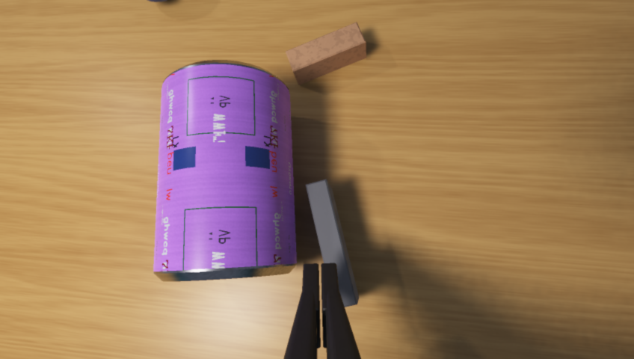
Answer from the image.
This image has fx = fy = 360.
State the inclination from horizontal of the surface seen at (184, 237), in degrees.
11
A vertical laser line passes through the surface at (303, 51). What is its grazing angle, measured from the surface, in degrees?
90
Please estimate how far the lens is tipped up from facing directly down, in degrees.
15
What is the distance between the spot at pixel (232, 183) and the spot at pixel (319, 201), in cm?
5
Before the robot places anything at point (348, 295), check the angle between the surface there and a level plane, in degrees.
1
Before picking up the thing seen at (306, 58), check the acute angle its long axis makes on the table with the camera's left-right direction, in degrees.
20
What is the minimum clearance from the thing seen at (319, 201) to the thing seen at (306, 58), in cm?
8
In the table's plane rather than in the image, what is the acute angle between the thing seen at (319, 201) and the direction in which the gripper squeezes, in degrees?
78
